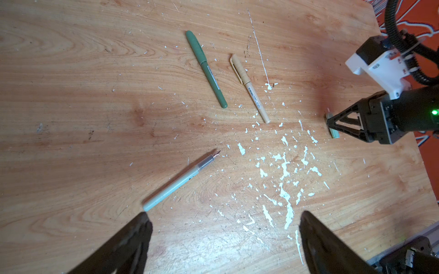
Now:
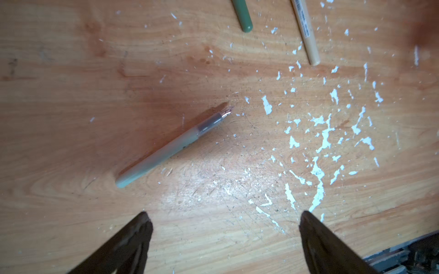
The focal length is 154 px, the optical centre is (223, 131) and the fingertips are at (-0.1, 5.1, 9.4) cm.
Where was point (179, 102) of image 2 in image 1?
[185, 150]
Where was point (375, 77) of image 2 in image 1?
[308, 127]
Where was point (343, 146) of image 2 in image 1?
[298, 174]
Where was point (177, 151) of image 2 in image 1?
[184, 183]
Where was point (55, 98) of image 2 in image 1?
[111, 152]
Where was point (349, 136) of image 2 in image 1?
[301, 167]
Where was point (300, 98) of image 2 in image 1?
[262, 143]
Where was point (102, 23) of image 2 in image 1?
[143, 109]
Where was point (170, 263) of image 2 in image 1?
out of view
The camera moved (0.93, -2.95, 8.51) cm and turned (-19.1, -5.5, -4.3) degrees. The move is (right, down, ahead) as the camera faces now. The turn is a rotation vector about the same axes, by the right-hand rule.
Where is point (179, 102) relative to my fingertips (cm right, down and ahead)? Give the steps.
Same point in image 1: (185, 150)
Lens distortion: small
Without the rotation = (185, 150) rotated by (19.1, 5.5, 4.3) degrees = (201, 96)
Disparity in x = 201 - 179 = 22 px
Pixels from centre = 201 - 223 = -22 px
Depth = (focal length * move right - pixels from centre * move ahead) / disparity = (154 * 0.93 - (-22) * 8.51) / 22 = (143.22 - (-187.22)) / 22 = 330.44 / 22 = 15.0 cm
Right of the camera = (x - centre x) * depth / focal length = (179 - 223) * 15.0 / 154 = -4.3 cm
Down from the camera = (y - centre y) * depth / focal length = (102 - 131) * 15.0 / 154 = -2.8 cm
From the fingertips = (right, down, depth) - fingertips = (-4.3, -2.8, 15.0) - (-0.1, 5.1, 9.4) = (-4.2, -7.9, 5.6) cm
Between the fingers? no
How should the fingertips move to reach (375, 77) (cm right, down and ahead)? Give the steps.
Same point in image 1: (308, 127)
Lens distortion: small
Without the rotation = (308, 127) rotated by (19.1, 5.5, 4.3) degrees = (337, 79)
Disparity in x = 337 - 375 = -38 px
Pixels from centre = 337 - 223 = 114 px
Depth = (focal length * move right - pixels from centre * move ahead) / disparity = (154 * 0.93 - 114 * 8.51) / (-38) = (143.22 - 970.14) / (-38) = -826.92 / (-38) = 21.8 cm
Right of the camera ≈ 21.6 cm
Down from the camera ≈ -7.2 cm
From the fingertips = (right, down, depth) - fingertips = (21.6, -7.2, 21.8) - (-0.1, 5.1, 9.4) = (21.7, -12.3, 12.4) cm
Between the fingers? no
